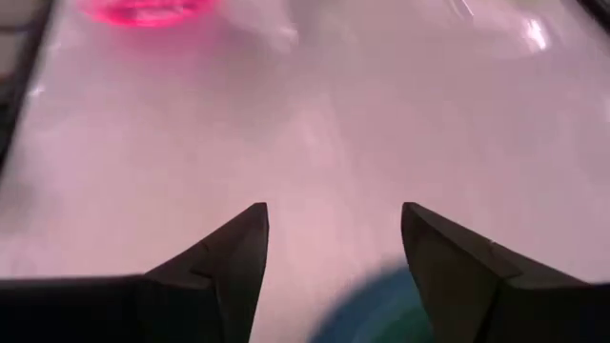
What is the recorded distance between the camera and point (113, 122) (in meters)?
0.299

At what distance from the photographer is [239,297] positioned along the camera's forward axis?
7.4 centimetres

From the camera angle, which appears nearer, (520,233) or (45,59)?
(520,233)

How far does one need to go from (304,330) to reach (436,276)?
0.174 meters

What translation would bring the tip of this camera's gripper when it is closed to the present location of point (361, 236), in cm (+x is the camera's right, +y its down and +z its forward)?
(3.6, 3.7, 15.5)

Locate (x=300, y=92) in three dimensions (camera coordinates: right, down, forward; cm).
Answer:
(-0.8, -8.7, 33.7)

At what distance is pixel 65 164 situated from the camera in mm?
274

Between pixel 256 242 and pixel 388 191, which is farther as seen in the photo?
pixel 388 191

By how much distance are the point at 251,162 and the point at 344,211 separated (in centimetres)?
9.7

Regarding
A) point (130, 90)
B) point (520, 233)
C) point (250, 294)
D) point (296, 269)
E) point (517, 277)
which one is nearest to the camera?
point (517, 277)

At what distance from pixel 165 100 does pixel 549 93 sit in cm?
44.1

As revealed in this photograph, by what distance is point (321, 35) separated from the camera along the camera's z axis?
1.265 feet

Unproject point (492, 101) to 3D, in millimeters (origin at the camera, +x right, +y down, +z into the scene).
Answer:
(213, -82, 354)

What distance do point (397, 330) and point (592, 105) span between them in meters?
0.368

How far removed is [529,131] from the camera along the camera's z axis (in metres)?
0.337

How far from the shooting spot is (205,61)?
1.144ft

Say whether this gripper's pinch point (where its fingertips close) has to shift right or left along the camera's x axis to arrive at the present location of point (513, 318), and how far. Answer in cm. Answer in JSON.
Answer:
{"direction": "right", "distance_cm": 2.7}

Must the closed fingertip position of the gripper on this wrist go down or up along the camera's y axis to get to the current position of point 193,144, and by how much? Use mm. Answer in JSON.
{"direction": "up", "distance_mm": 45}

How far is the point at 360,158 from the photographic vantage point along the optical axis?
0.302m

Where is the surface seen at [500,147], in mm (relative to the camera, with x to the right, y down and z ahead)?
(204, -27, 324)

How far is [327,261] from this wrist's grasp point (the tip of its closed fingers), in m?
0.152

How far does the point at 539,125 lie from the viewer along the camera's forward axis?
343mm

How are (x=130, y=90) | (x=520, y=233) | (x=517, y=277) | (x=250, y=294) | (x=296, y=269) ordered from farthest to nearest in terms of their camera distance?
(x=130, y=90), (x=520, y=233), (x=296, y=269), (x=250, y=294), (x=517, y=277)

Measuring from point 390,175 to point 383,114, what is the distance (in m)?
0.074

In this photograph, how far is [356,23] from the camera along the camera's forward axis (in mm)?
404

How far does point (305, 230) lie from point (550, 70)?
1.247 feet
